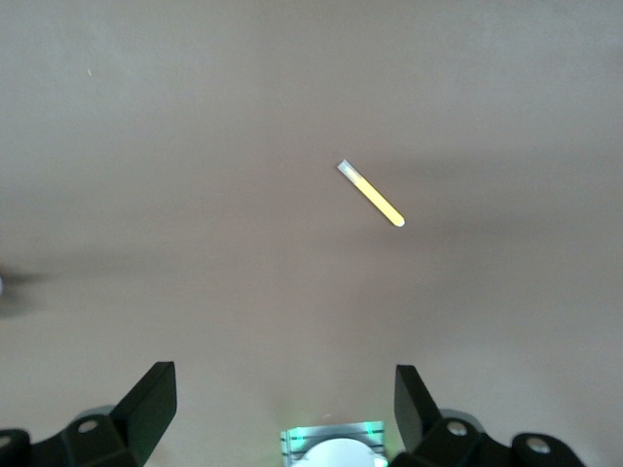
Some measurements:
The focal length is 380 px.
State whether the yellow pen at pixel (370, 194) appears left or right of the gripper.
right

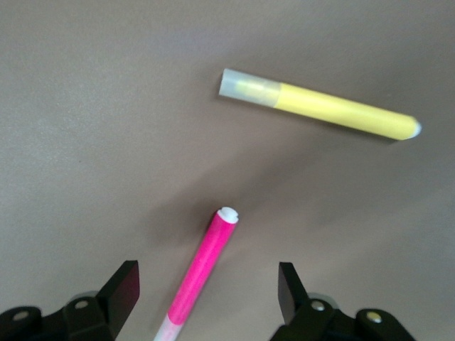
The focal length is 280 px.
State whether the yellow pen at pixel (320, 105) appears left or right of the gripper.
right

